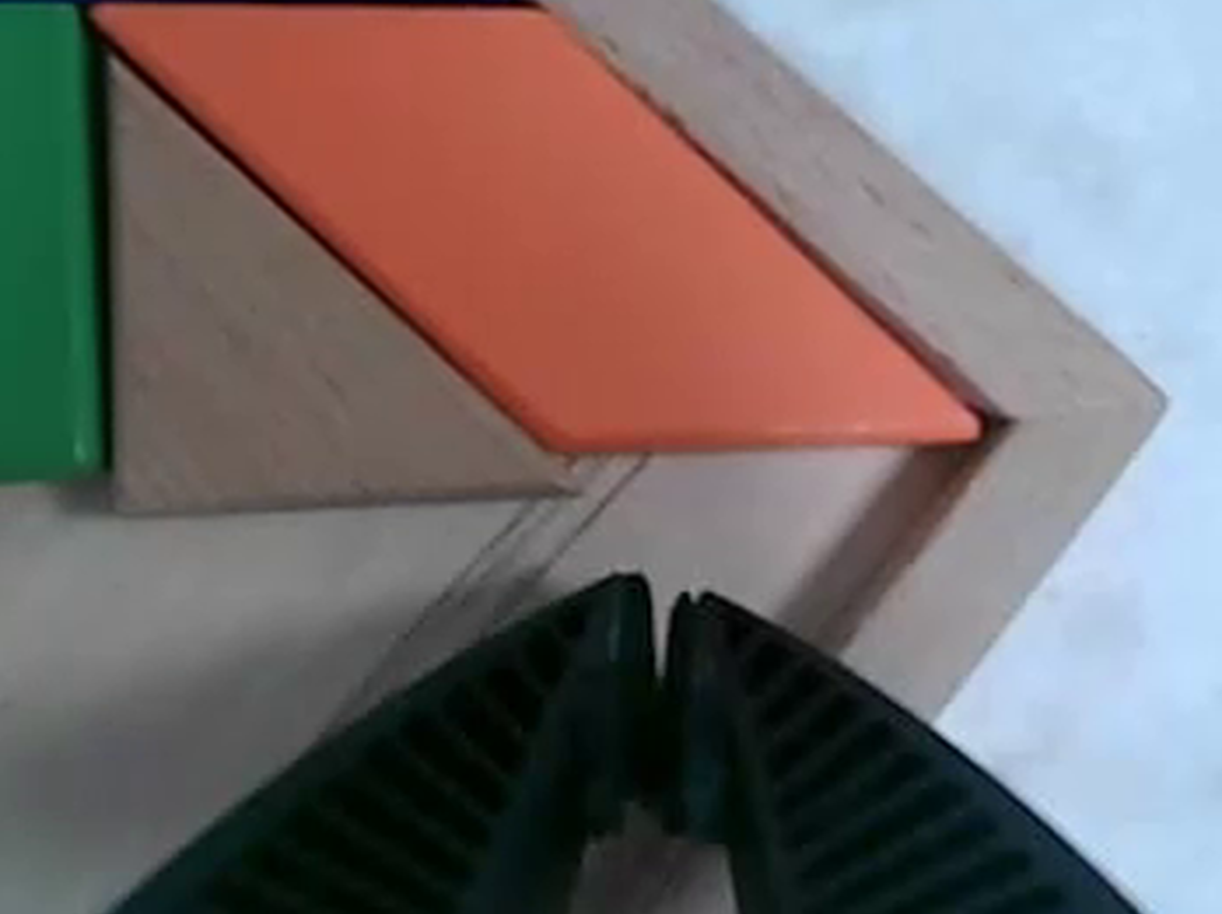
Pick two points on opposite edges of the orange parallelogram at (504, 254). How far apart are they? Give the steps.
Real size: about 2.4 cm
Endpoints: (427, 336), (646, 105)
Size in pixels = sqrt((646 - 427)^2 + (336 - 105)^2) = 318 px
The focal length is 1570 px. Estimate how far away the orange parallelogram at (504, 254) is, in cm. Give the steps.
Distance from the camera = focal length * real size / size in pixels = 1570 * 2.4 / 318 = 11.8 cm
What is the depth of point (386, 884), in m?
0.090
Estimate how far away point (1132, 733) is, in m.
0.129
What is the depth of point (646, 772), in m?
0.117
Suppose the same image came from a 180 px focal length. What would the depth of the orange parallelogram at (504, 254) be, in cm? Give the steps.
Distance from the camera = focal length * real size / size in pixels = 180 * 2.4 / 318 = 1.4 cm
